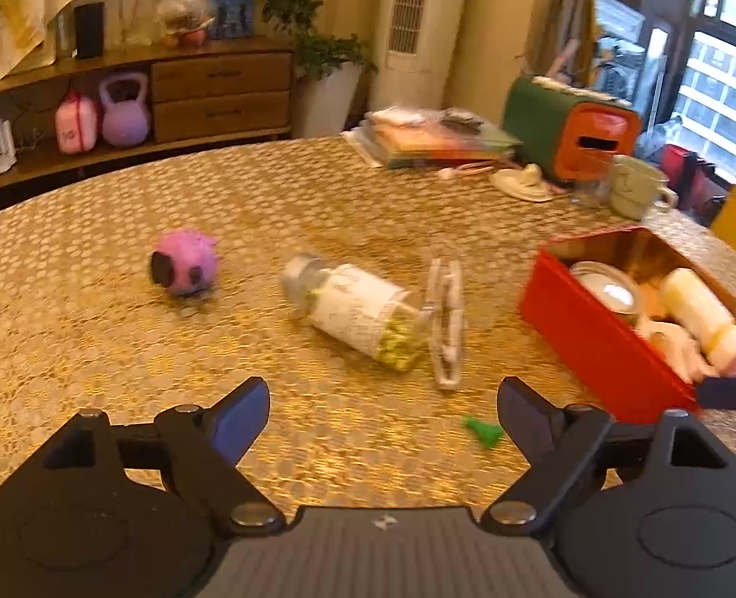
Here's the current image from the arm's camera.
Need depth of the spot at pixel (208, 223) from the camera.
42.6 centimeters
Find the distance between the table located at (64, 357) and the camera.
26.9 centimeters
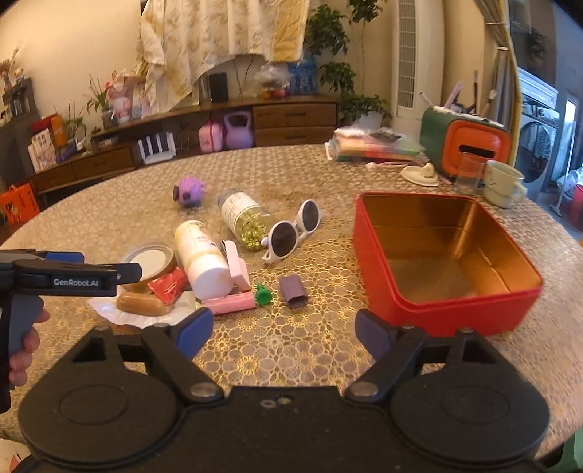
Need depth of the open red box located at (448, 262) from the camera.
30.8 centimeters
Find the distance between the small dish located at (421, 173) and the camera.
51.8 centimeters
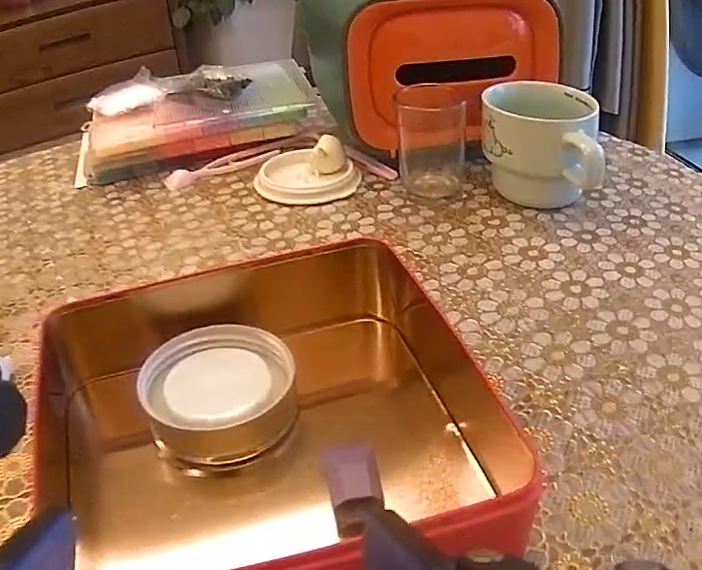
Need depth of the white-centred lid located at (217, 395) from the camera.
33.5 centimeters
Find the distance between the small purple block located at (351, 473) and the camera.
29.9 centimeters
